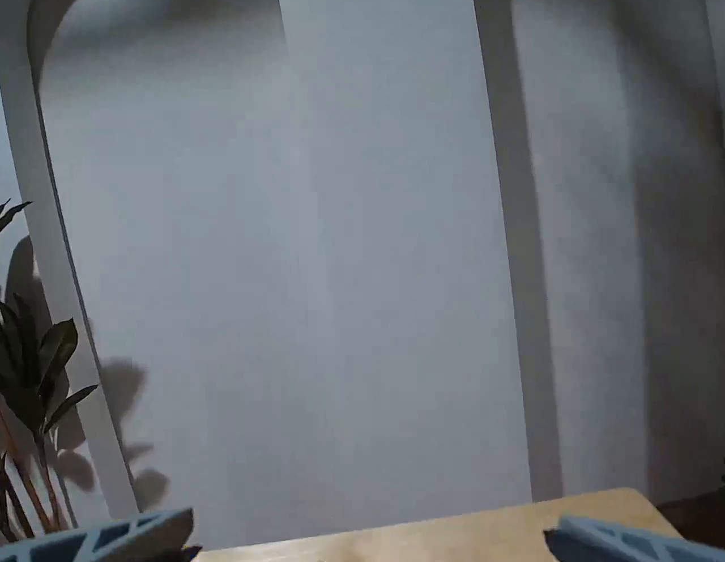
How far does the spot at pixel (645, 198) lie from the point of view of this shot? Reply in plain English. Estimated at 1.72 m.
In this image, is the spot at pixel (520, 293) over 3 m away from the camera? No.
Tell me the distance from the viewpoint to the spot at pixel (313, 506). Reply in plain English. Somewhere near 1.77 m.
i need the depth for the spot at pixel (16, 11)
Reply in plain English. About 1.56 m.
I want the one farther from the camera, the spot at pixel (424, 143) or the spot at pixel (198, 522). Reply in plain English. The spot at pixel (198, 522) lies farther out.
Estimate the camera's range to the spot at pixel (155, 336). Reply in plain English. I'd say 1.72 m.
